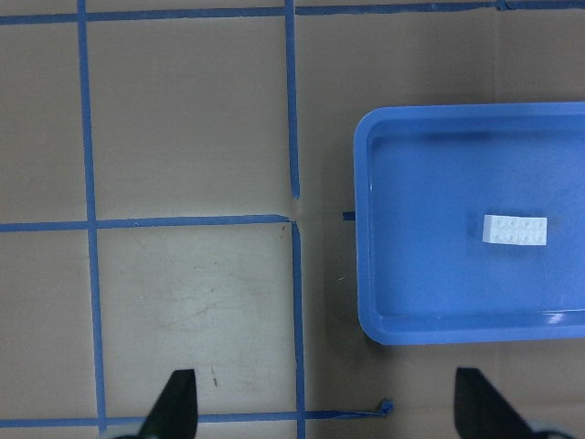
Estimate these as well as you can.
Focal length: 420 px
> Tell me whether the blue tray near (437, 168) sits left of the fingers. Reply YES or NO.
NO
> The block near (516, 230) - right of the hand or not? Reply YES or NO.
YES
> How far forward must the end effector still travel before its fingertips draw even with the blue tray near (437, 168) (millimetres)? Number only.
351
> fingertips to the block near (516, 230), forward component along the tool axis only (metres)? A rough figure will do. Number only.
0.33
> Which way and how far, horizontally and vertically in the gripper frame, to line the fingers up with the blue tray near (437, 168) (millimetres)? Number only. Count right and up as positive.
(152, 80)
